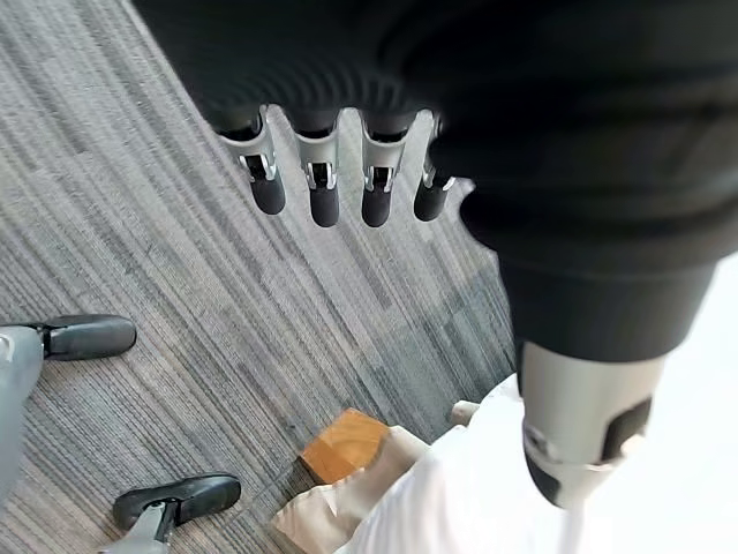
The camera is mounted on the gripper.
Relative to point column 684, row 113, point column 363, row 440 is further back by 24 inches.
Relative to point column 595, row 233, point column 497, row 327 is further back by 33 inches.
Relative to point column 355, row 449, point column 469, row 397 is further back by 7 inches.
